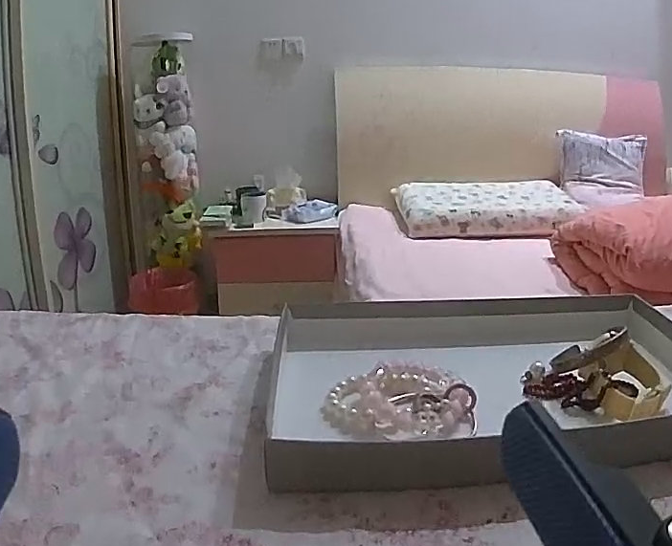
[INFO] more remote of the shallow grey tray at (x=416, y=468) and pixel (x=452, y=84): pixel (x=452, y=84)
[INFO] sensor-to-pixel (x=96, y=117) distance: 203 cm
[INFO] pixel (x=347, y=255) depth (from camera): 191 cm
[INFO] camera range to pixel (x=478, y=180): 233 cm
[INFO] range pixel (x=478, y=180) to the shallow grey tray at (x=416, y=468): 215 cm
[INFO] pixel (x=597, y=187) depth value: 218 cm
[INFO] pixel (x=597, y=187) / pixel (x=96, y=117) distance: 197 cm
